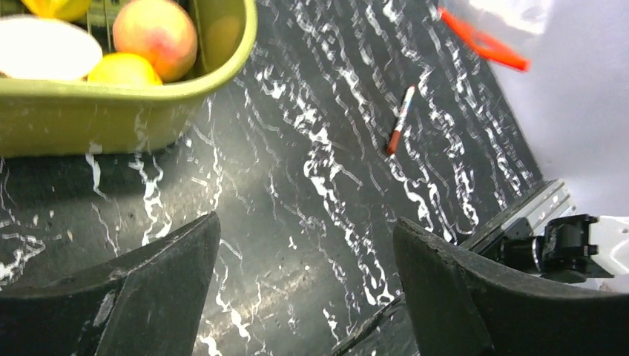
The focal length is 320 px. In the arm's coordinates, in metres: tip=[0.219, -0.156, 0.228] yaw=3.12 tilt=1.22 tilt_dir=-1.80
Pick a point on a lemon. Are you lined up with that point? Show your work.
Lemon: pixel (123, 68)
Where the gripper would land, going straight down: (206, 250)
Offset right in the image ≈ -0.096 m
Offset up in the image ≈ 0.133 m
Image right, in the arm's axes = (cos(yaw), sin(yaw)) = (cos(3.12), sin(3.12)) = (-1.000, 0.022)
Image up, in the arm's axes = (-sin(yaw), cos(yaw)) = (-0.022, -1.000)
Move = offset right × image right + offset up × image up = -0.096 × (-1.000, 0.022) + 0.133 × (-0.022, -1.000) = (0.093, -0.135) m
Target = tip + move = (0.219, -0.156) + (0.093, -0.135) = (0.312, -0.291) m
Distance to move = √(0.093² + (-0.135)²) = 0.164 m
Lined up (within 0.02 m)? 0.164 ≥ 0.02, so no
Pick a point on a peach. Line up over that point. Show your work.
Peach: pixel (153, 33)
Where the gripper would land, going straight down: (206, 250)
Offset right in the image ≈ -0.079 m
Offset up in the image ≈ 0.170 m
Image right, in the arm's axes = (cos(yaw), sin(yaw)) = (cos(3.12), sin(3.12)) = (-1.000, 0.022)
Image up, in the arm's axes = (-sin(yaw), cos(yaw)) = (-0.022, -1.000)
Move = offset right × image right + offset up × image up = -0.079 × (-1.000, 0.022) + 0.170 × (-0.022, -1.000) = (0.075, -0.172) m
Target = tip + move = (0.219, -0.156) + (0.075, -0.172) = (0.294, -0.328) m
Distance to move = √(0.075² + (-0.172)²) = 0.188 m
Already lined up (within 0.02 m)? 0.188 ≥ 0.02, so no
